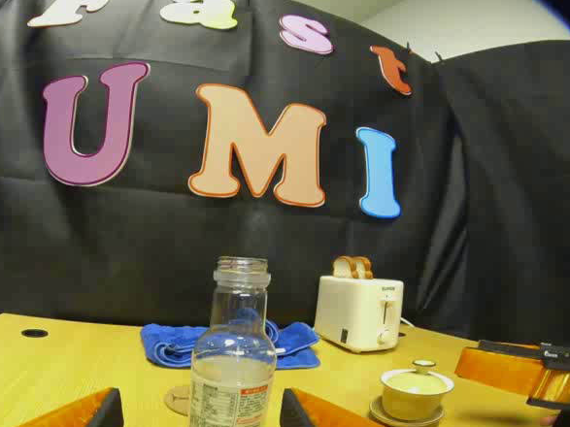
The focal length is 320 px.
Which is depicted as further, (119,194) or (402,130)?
(402,130)

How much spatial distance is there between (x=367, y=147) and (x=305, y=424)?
0.851m

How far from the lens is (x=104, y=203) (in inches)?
21.77

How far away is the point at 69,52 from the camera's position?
1.792 feet

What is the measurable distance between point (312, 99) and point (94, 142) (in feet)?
1.835

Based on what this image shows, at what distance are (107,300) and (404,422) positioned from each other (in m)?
0.588

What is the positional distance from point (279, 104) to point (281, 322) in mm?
604

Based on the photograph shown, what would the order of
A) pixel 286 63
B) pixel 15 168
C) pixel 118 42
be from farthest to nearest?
pixel 286 63
pixel 118 42
pixel 15 168

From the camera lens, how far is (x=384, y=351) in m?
0.575

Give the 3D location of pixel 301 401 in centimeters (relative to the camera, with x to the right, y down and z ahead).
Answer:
(1.4, 10.1, 12.5)

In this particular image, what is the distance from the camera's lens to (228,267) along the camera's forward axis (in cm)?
20.0

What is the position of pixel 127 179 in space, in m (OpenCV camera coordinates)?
(-0.315, -0.090, 0.576)

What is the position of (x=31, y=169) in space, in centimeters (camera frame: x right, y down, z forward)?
(-52.4, -13.5, 49.8)

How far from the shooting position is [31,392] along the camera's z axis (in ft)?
0.659

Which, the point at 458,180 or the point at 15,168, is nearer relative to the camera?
the point at 15,168

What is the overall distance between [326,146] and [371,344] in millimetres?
544

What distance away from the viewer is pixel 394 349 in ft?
1.928

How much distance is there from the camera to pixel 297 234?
2.377 ft

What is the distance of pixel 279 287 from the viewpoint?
27.29 inches

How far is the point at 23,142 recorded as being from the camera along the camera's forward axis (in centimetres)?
49.1

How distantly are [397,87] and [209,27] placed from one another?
0.653m

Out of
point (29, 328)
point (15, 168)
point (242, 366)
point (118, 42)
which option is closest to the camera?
point (242, 366)
